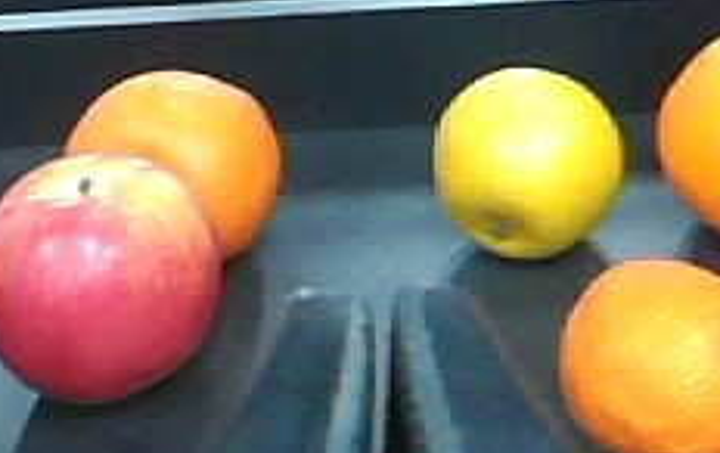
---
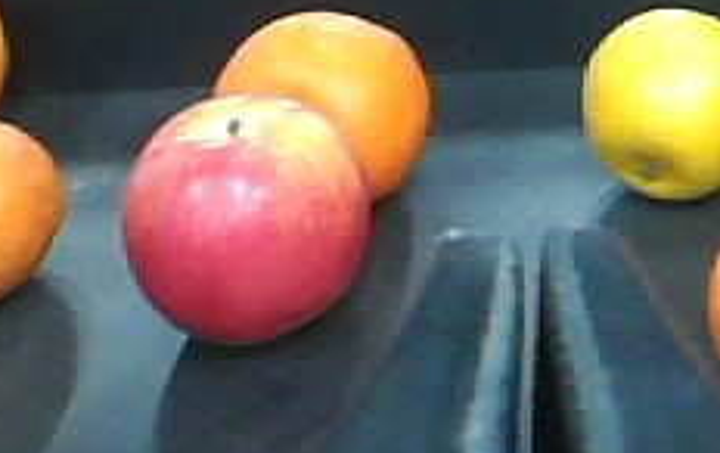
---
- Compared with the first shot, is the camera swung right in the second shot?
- No
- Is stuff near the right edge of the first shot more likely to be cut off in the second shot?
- Yes
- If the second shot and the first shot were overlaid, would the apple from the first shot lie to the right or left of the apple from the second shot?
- Left
